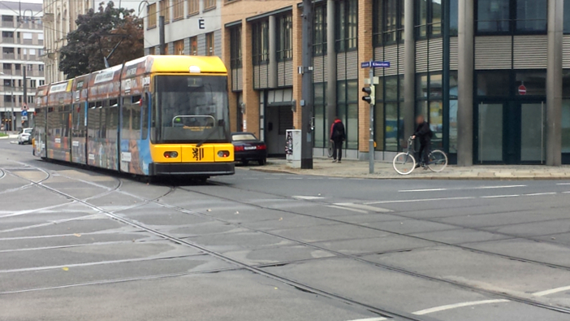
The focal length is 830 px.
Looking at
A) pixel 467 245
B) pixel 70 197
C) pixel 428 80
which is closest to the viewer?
pixel 467 245

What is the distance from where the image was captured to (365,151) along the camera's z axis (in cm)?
3421

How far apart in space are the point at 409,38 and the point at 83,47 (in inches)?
1541

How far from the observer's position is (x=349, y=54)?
116 feet

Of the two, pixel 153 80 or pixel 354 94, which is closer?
pixel 153 80

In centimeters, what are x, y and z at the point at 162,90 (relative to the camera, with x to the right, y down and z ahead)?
(-313, -179, 2121)

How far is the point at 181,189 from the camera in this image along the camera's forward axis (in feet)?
67.1

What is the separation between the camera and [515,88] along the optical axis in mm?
28812

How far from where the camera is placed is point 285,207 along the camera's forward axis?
16.0m

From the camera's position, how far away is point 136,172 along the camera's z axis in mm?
22469

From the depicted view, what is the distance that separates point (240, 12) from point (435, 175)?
2236 centimetres

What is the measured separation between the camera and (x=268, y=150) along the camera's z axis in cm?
4384

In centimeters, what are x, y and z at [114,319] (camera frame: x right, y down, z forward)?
(-138, 129, 673)

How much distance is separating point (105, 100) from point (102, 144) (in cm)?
138

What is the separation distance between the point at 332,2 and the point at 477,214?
23.2 metres

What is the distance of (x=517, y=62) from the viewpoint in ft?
94.2

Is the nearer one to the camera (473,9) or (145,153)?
(145,153)

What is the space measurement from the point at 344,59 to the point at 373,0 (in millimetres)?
3062

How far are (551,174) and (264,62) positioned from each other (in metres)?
21.1

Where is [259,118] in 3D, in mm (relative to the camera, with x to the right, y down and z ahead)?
(-1382, -2280, 44833)

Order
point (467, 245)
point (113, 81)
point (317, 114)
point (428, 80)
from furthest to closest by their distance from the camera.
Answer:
point (317, 114) > point (428, 80) > point (113, 81) > point (467, 245)

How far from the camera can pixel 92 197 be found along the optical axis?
18545 mm

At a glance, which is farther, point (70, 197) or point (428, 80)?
point (428, 80)
